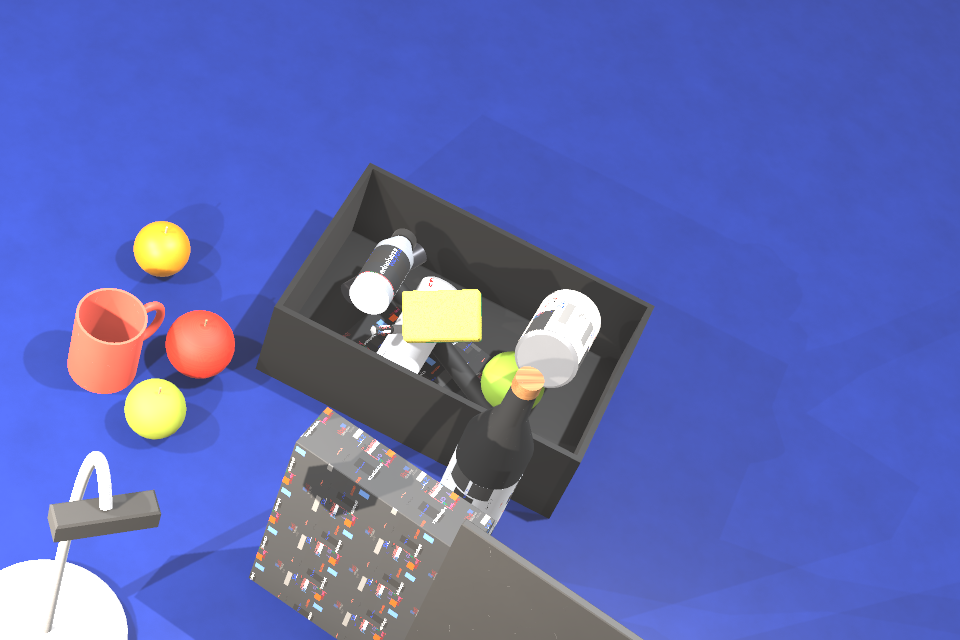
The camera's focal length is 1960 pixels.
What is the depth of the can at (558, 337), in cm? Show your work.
Real span ≈ 7.2 cm
Edges: (531, 321), (586, 354)
Span in pixels = √((586 − 531)² + (354 − 321)²) = 64 px
Distance from the camera = focal length × real span / span in pixels = 1960 × 7.2 / 64 = 220.5 cm
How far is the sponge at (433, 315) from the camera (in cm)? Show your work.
Real span ≈ 8.8 cm
Edges: (403, 315), (481, 315)
Span in pixels = 481 − 403 = 78 px
Distance from the camera = focal length × real span / span in pixels = 1960 × 8.8 / 78 = 221.1 cm
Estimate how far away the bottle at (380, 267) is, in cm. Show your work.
Real span ≈ 4.6 cm
Edges: (367, 260), (402, 280)
Span in pixels = √((402 − 367)² + (280 − 260)²) = 40 px
Distance from the camera = focal length × real span / span in pixels = 1960 × 4.6 / 40 = 225.4 cm
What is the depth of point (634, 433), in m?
2.349
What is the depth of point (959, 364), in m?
2.561
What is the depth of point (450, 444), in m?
2.216
